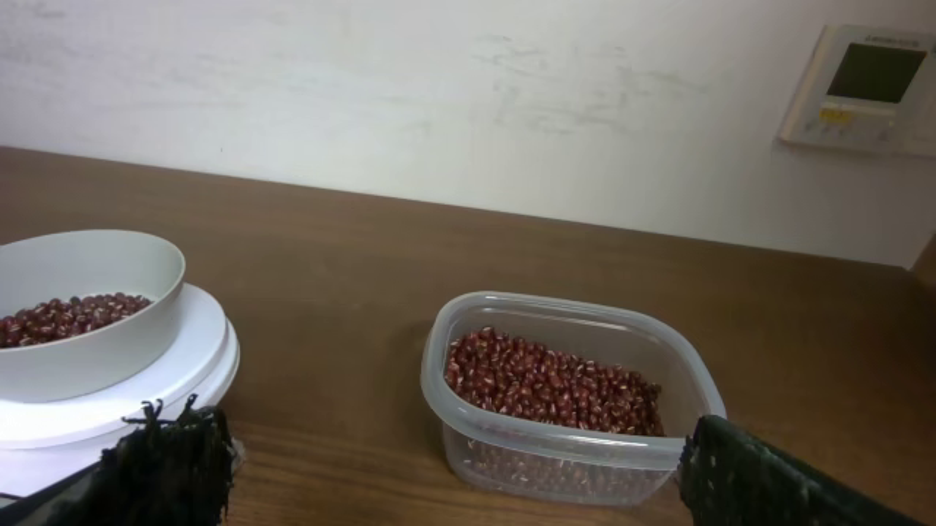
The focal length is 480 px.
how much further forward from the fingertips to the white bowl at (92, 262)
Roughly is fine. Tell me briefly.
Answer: 8 inches along the approach axis.
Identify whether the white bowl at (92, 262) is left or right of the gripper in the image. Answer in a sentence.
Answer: I'm going with left.
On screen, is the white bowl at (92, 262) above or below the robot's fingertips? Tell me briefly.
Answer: In the shot, the white bowl at (92, 262) is above the robot's fingertips.
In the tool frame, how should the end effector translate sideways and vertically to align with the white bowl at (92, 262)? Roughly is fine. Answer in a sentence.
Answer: You'd move 10 inches to the left and 2 inches down.
